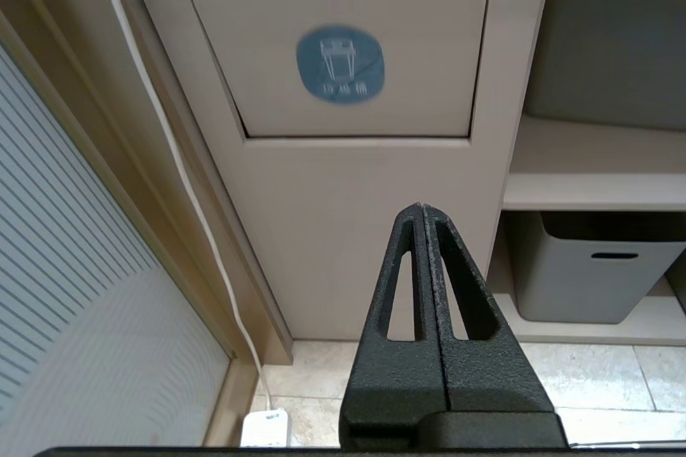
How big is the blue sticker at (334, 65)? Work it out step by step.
Physical span ≈ 9.9 cm
Endpoints: (298, 65), (383, 65)
Apparent span = 383 - 298 = 85 px
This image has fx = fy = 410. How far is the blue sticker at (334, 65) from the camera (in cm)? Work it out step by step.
Distance = focal length × physical span / apparent span = 410 × 9.9 / 85 = 47.8 cm
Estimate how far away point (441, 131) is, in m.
0.541
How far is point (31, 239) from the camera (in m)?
0.402
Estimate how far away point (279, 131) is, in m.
0.556
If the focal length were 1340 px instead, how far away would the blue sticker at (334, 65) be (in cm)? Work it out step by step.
Distance = focal length × physical span / apparent span = 1340 × 9.9 / 85 = 156.1 cm
